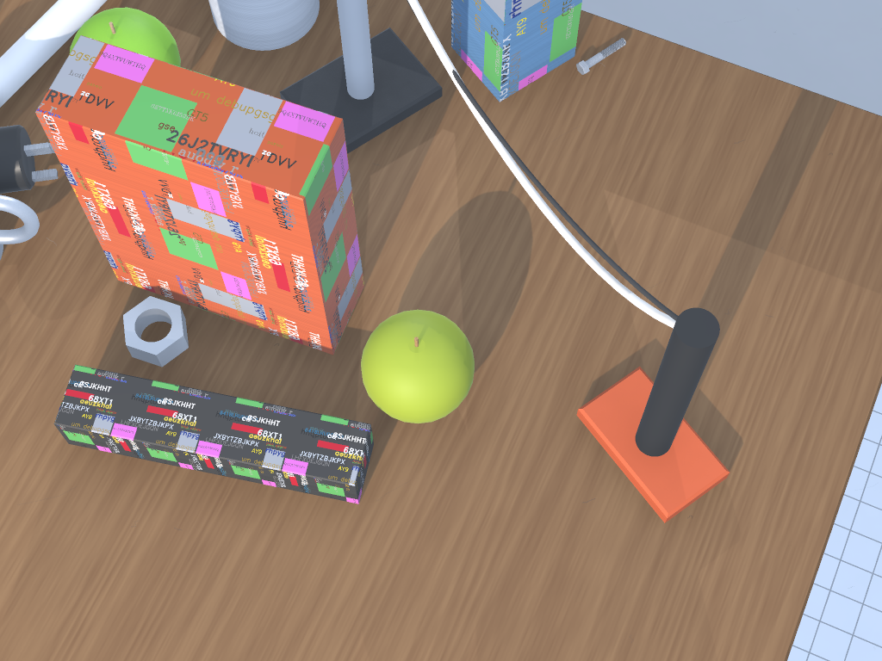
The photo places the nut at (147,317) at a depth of 92.9 cm.
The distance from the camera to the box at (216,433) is 86.4 cm.
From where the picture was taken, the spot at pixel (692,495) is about 87.0 cm away.
